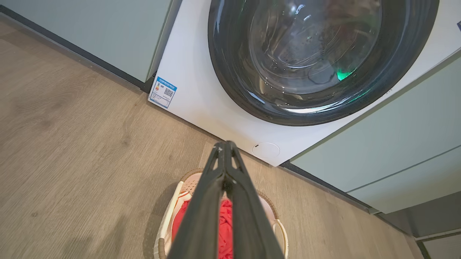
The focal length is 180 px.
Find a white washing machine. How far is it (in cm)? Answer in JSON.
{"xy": [279, 67], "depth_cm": 50.3}
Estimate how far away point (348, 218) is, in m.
0.934
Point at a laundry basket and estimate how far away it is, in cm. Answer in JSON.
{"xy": [189, 180], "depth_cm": 44.1}
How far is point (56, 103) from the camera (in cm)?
49.4
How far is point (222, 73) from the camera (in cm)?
48.5
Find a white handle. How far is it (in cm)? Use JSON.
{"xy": [277, 222], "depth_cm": 46.8}
